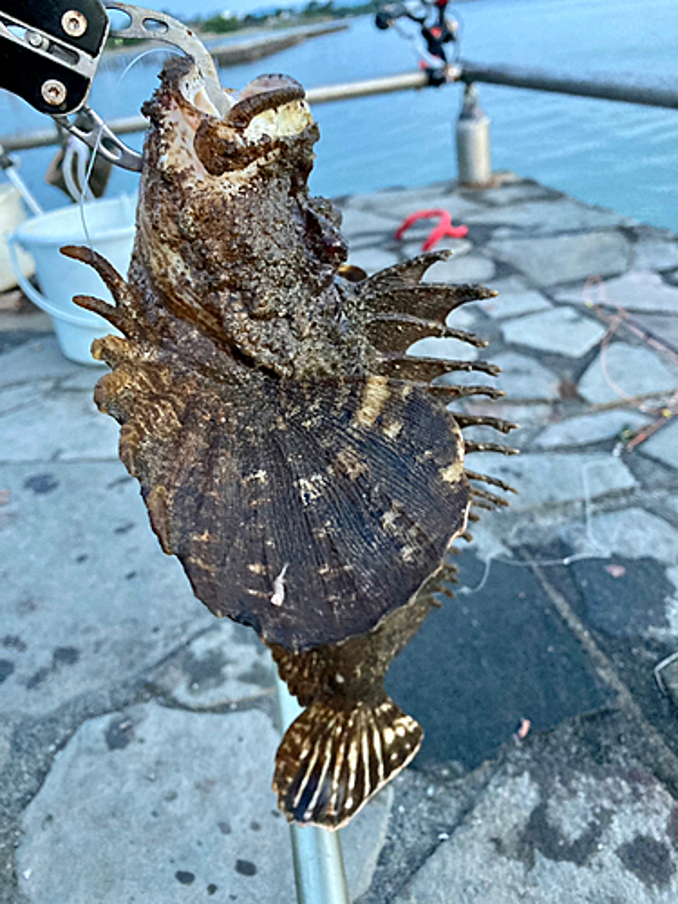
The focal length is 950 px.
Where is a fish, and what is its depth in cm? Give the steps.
Pixel: (291, 422)
Endpoints: (188, 58), (378, 785)
Apparent span = sqrt((378 - 188)^2 + (785 - 58)^2) = 751 px
True span ≈ 21.0 cm
Distance from the camera = focal length * true span / apparent span = 950 * 21.0 / 751 = 26.6 cm
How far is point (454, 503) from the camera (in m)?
0.269
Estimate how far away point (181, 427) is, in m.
0.264
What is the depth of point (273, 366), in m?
0.271
